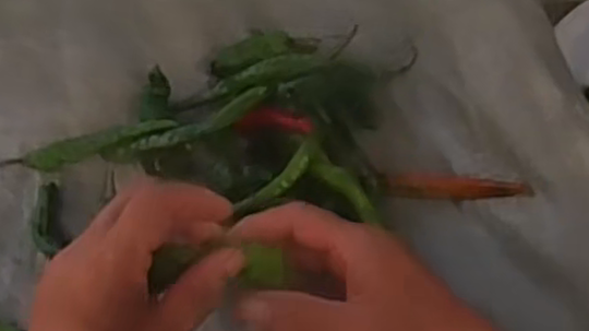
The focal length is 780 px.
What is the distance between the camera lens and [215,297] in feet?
1.144

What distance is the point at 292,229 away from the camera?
38.2 centimetres

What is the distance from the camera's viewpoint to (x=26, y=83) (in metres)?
0.527

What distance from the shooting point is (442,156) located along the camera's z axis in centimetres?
48.7

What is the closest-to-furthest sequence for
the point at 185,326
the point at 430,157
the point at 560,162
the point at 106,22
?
the point at 185,326, the point at 560,162, the point at 430,157, the point at 106,22

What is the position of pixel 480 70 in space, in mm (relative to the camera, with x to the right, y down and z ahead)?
(113, -58, 472)

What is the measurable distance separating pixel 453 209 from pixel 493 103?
69 mm

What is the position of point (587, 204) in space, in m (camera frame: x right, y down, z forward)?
(0.164, 0.022, 0.437)

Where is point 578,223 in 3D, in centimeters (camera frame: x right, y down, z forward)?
(15.9, 3.2, 43.7)

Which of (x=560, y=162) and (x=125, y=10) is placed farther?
(x=125, y=10)

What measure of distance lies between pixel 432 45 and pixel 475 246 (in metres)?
0.129

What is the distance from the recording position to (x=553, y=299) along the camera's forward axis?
0.434 metres

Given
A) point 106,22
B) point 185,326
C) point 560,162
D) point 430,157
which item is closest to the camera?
point 185,326

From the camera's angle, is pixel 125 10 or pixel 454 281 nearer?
pixel 454 281

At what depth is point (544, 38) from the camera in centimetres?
47.3

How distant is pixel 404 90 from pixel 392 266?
0.179 metres

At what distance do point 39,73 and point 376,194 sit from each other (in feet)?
0.801

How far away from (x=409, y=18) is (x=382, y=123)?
0.071 m

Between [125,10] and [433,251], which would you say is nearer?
[433,251]

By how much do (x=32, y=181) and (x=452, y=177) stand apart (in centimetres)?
26.3

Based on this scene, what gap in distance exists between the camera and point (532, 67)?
1.508ft

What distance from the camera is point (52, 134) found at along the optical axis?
51.2 centimetres

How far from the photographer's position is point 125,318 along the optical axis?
1.036 feet
